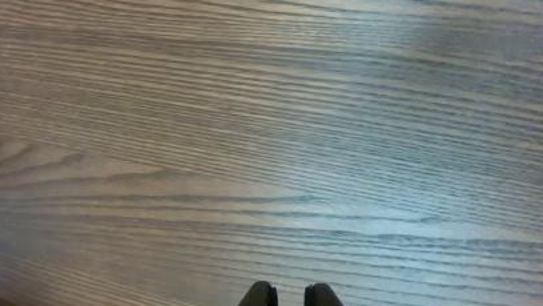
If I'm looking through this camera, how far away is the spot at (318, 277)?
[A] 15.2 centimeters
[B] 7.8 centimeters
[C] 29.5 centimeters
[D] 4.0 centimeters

C

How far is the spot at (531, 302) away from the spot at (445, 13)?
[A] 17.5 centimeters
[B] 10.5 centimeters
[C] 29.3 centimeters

A

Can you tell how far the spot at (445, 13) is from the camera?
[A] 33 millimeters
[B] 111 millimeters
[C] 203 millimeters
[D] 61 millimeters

C

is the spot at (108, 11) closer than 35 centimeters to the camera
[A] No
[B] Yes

B

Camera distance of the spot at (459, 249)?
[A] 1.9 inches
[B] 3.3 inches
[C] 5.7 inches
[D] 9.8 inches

D

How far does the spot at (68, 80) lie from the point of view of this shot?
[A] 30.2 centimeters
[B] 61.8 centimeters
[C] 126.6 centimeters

A

